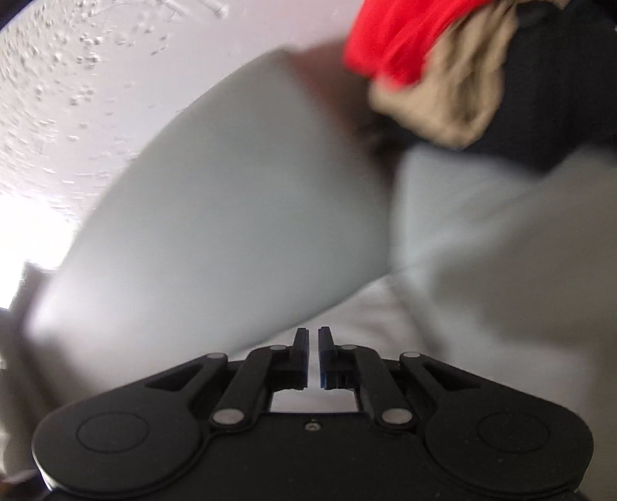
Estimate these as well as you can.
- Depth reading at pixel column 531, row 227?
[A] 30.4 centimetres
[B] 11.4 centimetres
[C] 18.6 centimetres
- B
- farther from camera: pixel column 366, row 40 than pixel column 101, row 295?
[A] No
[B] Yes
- A
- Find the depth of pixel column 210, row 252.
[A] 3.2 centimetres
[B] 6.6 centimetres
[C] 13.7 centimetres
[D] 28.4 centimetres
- D
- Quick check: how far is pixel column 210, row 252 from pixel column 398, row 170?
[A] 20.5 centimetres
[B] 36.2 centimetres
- A
